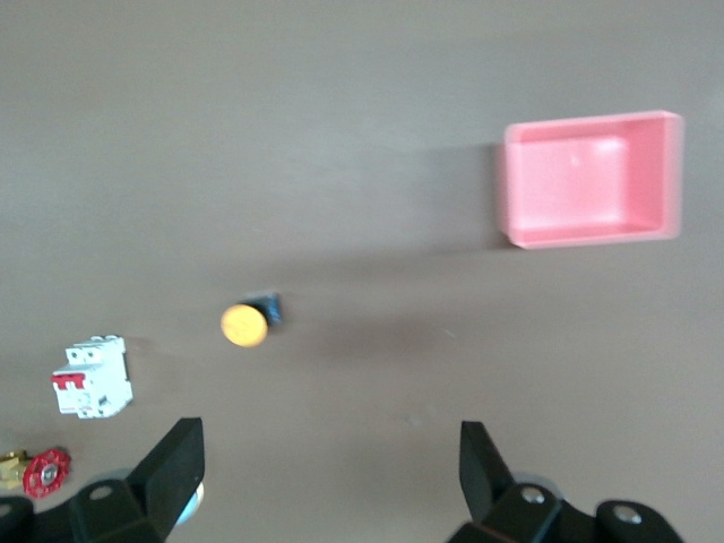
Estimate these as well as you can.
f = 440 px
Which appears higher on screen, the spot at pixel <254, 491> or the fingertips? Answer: the fingertips
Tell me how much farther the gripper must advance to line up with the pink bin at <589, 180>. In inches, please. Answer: approximately 12.0 in
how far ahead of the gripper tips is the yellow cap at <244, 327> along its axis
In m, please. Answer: approximately 0.238 m
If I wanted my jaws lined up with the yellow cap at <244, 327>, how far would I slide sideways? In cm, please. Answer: left 9.7 cm
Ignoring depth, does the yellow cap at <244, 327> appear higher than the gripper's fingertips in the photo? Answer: yes
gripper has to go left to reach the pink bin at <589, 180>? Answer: no
